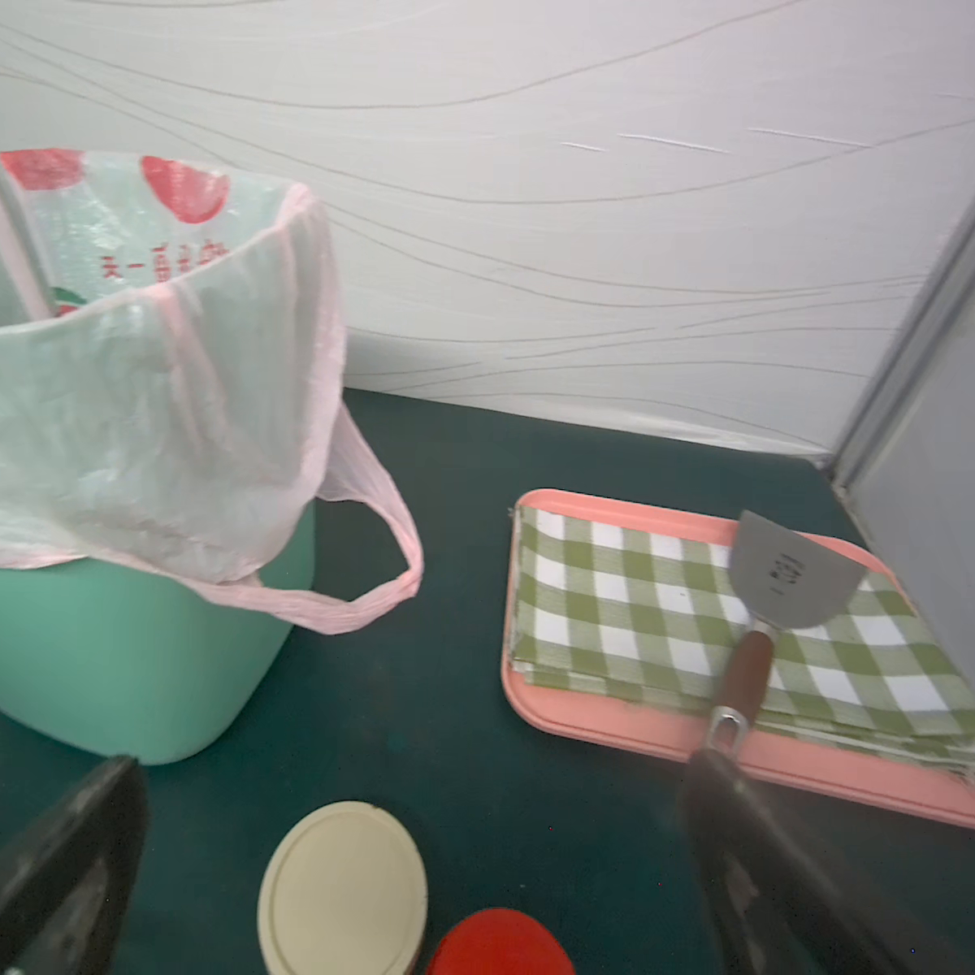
To center the gripper on the red lid at 500,942, go left or right?
a. left
b. right
Answer: b. right
To center the gripper on the beige lid at 343,891, go left or right?
a. left
b. right
Answer: a. left
The beige lid at 343,891: how far above or below the gripper axis, as the wrist camera sees it?
a. 7.8 in up
b. 7.8 in down
Answer: b. 7.8 in down
